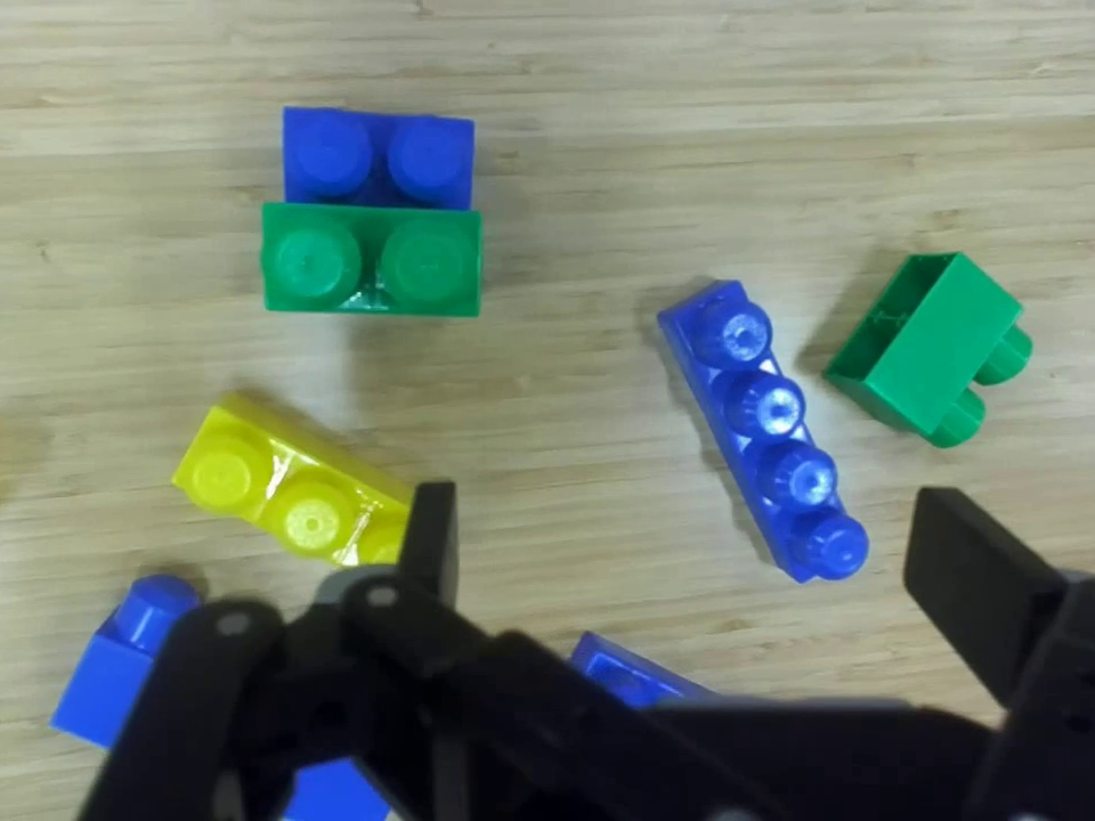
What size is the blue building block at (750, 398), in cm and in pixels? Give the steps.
Actual size ≈ 12.8 cm
Opposite edges: (699, 292), (838, 580)
Apparent size = √((838 - 699)² + (580 - 292)²) = 320 px
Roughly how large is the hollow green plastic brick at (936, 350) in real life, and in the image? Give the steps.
Actual size ≈ 6.8 cm
Opposite edges: (885, 421), (990, 279)
Apparent size = √((990 - 885)² + (421 - 279)²) = 177 px
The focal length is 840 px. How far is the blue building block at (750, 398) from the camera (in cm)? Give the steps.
Distance from the camera = focal length · actual size / apparent size = 840 · 12.8 / 320 = 33.6 cm
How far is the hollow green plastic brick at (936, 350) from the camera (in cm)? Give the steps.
Distance from the camera = focal length · actual size / apparent size = 840 · 6.8 / 177 = 32.3 cm
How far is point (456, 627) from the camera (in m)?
0.11
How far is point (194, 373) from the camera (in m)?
0.31
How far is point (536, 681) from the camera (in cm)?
9.1
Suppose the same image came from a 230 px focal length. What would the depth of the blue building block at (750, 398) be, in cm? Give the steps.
Distance from the camera = focal length · actual size / apparent size = 230 · 12.8 / 320 = 9.2 cm
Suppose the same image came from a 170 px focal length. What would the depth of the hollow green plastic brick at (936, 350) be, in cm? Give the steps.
Distance from the camera = focal length · actual size / apparent size = 170 · 6.8 / 177 = 6.5 cm
